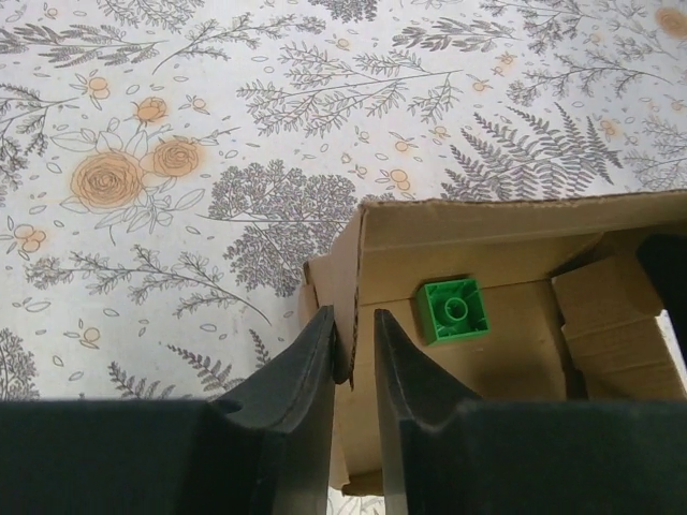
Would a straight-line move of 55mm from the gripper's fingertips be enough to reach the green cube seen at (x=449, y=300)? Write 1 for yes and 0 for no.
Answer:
0
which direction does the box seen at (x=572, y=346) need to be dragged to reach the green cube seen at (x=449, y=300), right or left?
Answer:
left
